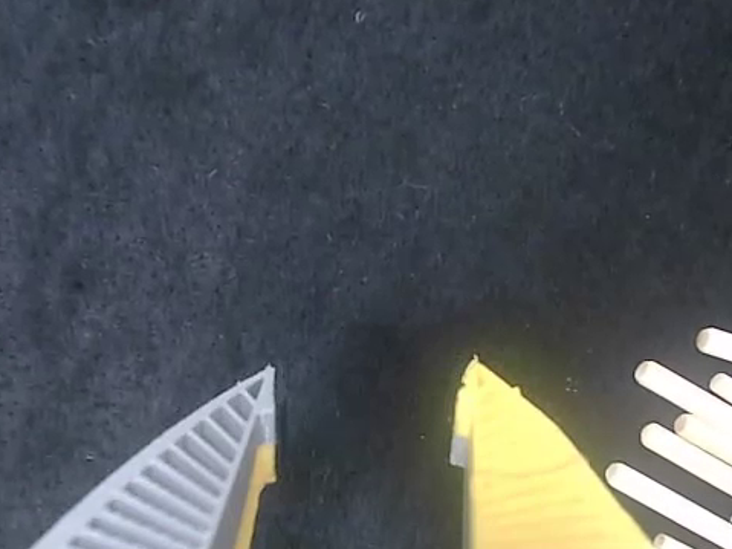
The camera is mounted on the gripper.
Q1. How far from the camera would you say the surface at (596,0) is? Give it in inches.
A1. 5.4 in.

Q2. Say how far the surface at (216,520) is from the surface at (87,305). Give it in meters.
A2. 0.065 m.

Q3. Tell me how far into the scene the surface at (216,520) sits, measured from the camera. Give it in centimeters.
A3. 9.1 cm.

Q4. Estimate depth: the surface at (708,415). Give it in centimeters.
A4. 14.7 cm.

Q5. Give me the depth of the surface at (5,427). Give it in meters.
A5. 0.141 m.

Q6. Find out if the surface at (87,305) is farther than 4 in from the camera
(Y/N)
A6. Y.

